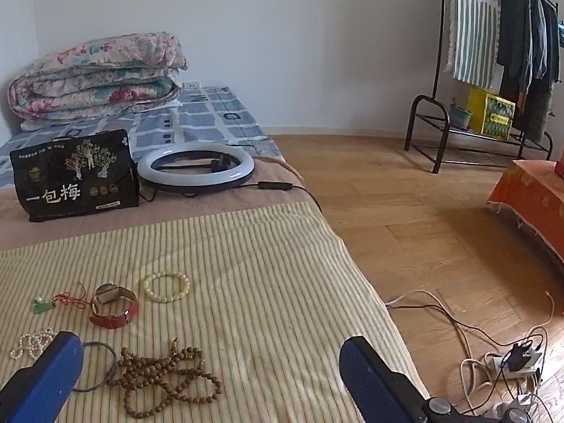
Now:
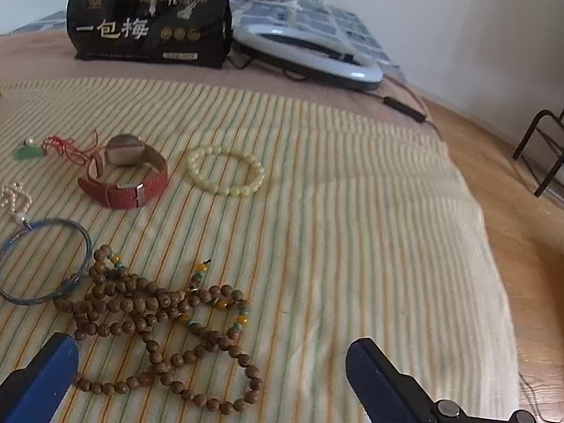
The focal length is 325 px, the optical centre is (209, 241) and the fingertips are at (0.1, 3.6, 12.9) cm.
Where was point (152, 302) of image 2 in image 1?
[157, 366]
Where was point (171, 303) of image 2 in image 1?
[166, 363]
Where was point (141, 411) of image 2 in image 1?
[171, 417]
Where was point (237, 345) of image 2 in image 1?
[203, 371]
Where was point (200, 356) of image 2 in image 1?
[188, 382]
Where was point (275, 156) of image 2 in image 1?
[192, 266]
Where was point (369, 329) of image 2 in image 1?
[271, 343]
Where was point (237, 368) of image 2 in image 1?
[207, 381]
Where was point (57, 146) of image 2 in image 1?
[61, 299]
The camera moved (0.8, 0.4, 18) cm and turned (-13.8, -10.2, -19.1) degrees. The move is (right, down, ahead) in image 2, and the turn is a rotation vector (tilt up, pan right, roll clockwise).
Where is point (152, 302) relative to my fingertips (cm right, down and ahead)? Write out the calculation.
In image 1: (157, 366)
Lens distortion: too large to triangulate
Depth by eye: about 15.7 cm
Right of the camera = (x - centre x) * depth / focal length = (152 - 209) * 15.7 / 325 = -2.8 cm
Down from the camera = (y - centre y) * depth / focal length = (302 - 241) * 15.7 / 325 = 2.9 cm
From the fingertips = (right, down, depth) - fingertips = (-2.8, 2.9, 15.7) - (0.1, 3.6, 12.9) = (-2.9, -0.7, 2.8) cm
Would closing now pinch that exact spot? no
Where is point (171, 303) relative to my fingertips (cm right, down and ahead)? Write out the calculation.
In image 1: (166, 363)
Lens distortion: too large to triangulate
Depth by eye: about 16.7 cm
Right of the camera = (x - centre x) * depth / focal length = (171 - 209) * 16.7 / 325 = -2.0 cm
Down from the camera = (y - centre y) * depth / focal length = (303 - 241) * 16.7 / 325 = 3.2 cm
From the fingertips = (right, down, depth) - fingertips = (-2.0, 3.2, 16.7) - (0.1, 3.6, 12.9) = (-2.1, -0.4, 3.8) cm
Would closing now pinch that exact spot? no
